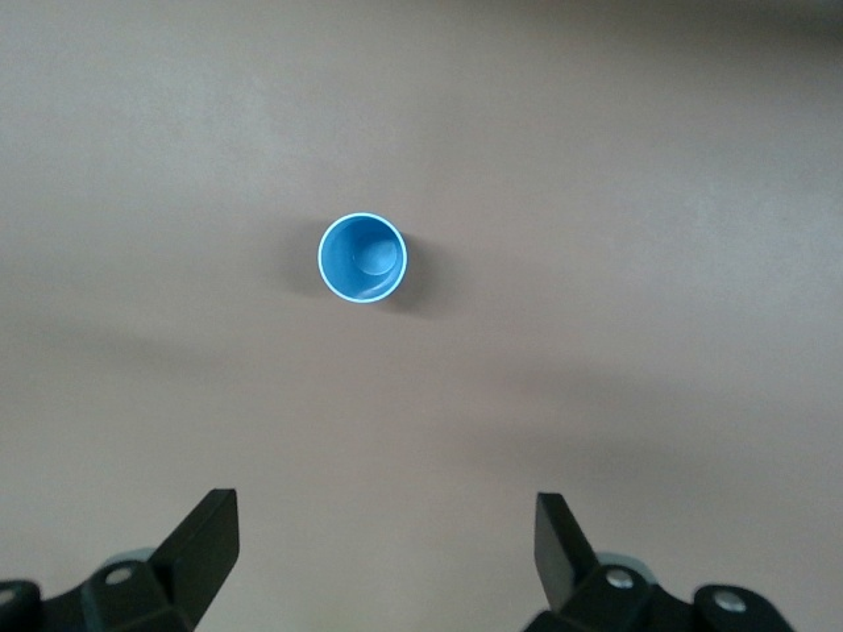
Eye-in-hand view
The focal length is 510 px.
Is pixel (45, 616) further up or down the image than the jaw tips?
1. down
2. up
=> 1
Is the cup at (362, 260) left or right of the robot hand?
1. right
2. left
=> 2
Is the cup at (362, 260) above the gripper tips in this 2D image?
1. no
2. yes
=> 2
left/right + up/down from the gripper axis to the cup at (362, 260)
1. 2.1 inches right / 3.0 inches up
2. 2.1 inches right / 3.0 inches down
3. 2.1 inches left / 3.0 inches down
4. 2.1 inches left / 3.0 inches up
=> 4
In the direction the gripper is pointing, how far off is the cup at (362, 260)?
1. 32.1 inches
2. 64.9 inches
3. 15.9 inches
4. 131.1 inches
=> 3
